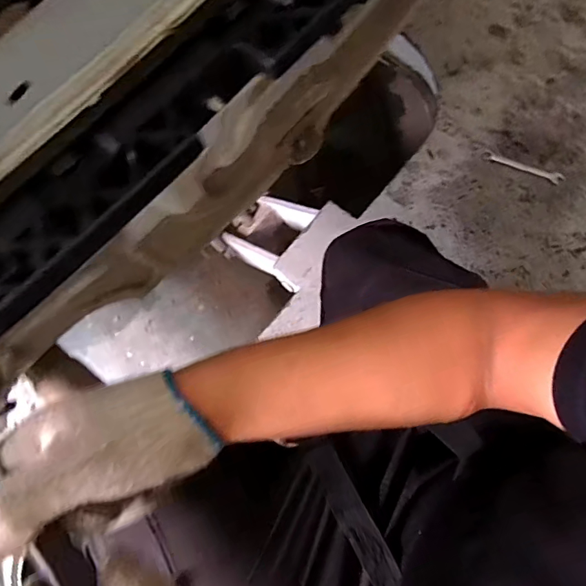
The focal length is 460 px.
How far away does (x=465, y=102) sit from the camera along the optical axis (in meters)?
0.96

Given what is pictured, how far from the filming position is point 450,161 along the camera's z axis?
3.075ft

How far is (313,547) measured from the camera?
42.7cm

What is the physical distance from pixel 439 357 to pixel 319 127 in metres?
0.41

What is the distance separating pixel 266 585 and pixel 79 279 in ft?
1.16

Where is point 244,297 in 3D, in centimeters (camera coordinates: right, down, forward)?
(-14.5, 2.0, 148.5)

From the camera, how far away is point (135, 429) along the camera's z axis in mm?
265

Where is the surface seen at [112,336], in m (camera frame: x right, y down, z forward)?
(-0.559, 0.143, 1.520)

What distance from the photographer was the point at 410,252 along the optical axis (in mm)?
600

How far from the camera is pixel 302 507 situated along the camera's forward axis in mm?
444

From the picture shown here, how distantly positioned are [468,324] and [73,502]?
26.8 cm

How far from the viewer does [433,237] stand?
2.917 ft

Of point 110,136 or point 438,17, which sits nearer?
point 110,136

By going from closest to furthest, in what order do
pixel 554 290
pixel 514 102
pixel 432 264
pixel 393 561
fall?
pixel 393 561, pixel 432 264, pixel 554 290, pixel 514 102

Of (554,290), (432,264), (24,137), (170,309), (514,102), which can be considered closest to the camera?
(24,137)

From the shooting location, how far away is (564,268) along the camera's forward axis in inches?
33.02

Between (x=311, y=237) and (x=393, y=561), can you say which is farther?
(x=311, y=237)

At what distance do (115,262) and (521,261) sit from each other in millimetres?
715

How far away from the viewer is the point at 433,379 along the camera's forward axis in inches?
12.47

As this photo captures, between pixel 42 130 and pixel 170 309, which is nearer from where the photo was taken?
pixel 42 130

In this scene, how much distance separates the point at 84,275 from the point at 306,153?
1.035 feet

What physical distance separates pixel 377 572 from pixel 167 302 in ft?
4.01

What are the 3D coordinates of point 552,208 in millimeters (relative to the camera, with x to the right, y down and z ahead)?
(520, -169, 871)
